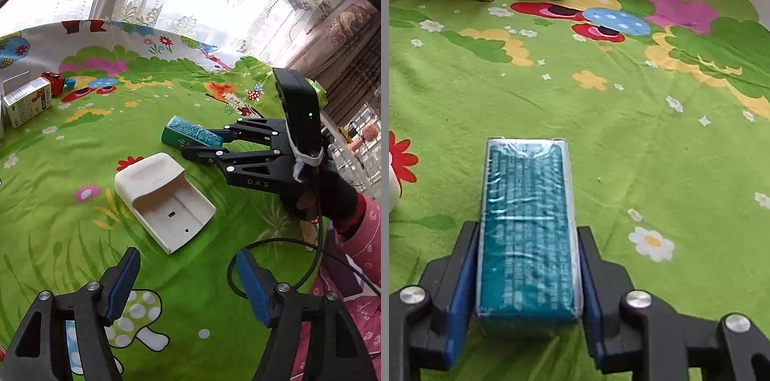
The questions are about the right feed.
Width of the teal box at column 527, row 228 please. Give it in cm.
About 3.0 centimetres.
